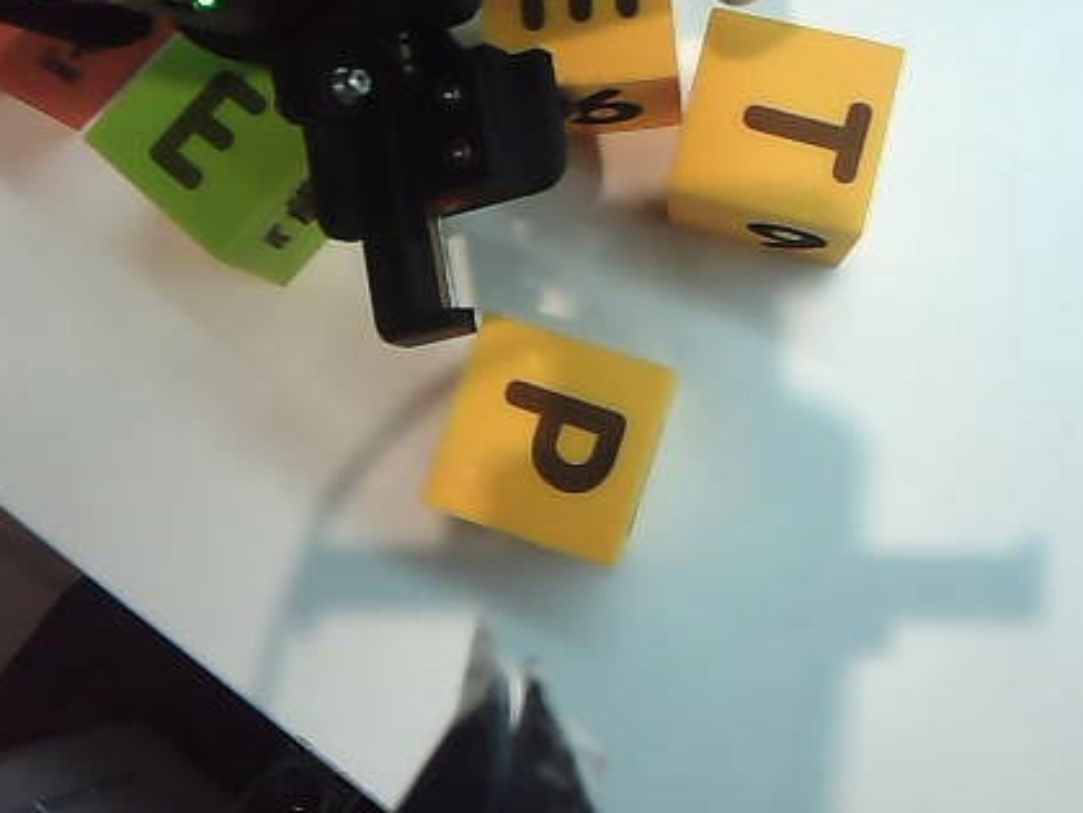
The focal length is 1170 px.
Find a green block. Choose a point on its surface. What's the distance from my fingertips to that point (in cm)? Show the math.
Where the fingertips would meet: at (510, 708), depth: about 9.6 cm
Green block: at (197, 132), depth: about 30.7 cm
Ahead = object depth - fingertip depth = 30.7 - 9.6 = 21.1 cm
Right of the fingertips: about -10.2 cm
Down from the fingertips: about -6.8 cm
Distance = sqrt(ahead^2 + right^2 + down^2) = sqrt(21.1^2 + (-10.2)^2 + (-6.8)^2) = 24.4 cm
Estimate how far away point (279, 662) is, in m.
0.330
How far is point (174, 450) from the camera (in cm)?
34.2
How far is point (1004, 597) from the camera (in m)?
0.322
